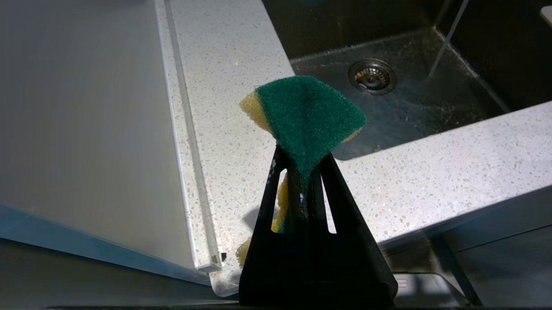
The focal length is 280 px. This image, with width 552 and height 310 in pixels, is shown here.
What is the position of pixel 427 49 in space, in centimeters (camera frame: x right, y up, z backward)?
(38.5, 27.8, -70.4)

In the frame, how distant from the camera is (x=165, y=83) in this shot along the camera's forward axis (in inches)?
13.56

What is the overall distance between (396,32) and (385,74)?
138 millimetres

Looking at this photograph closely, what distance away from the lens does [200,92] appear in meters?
0.34

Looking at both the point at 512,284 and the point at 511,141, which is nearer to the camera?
the point at 511,141

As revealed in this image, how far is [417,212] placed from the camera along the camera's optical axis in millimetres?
295

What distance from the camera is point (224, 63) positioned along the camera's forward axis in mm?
367

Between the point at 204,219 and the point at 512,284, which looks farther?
the point at 512,284

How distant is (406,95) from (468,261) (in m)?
0.66

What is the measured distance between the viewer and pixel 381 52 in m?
0.70

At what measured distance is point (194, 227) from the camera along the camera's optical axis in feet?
0.89

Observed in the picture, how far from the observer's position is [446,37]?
0.70 m

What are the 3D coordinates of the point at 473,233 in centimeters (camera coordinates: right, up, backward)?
(61.0, -22.8, -85.8)

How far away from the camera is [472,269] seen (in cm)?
91.5

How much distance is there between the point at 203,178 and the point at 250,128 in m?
0.08

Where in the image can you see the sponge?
(306, 116)

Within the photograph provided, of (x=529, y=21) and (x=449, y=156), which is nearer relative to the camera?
(x=449, y=156)

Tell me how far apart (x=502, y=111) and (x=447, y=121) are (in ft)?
0.40
